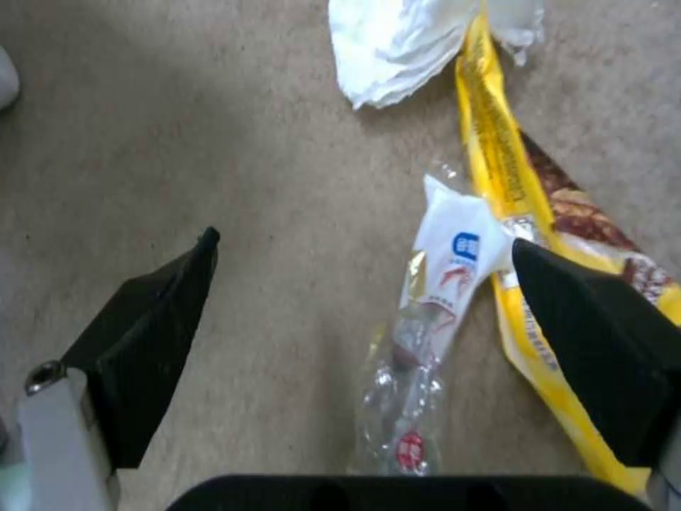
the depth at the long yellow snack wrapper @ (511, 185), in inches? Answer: 6.3in
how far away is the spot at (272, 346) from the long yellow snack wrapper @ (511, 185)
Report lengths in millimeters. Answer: 128mm
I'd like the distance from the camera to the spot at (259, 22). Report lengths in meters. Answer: 0.233m
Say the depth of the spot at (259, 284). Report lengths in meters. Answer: 0.180m
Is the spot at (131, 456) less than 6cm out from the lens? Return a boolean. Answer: false
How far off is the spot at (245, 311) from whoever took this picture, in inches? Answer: 6.9in
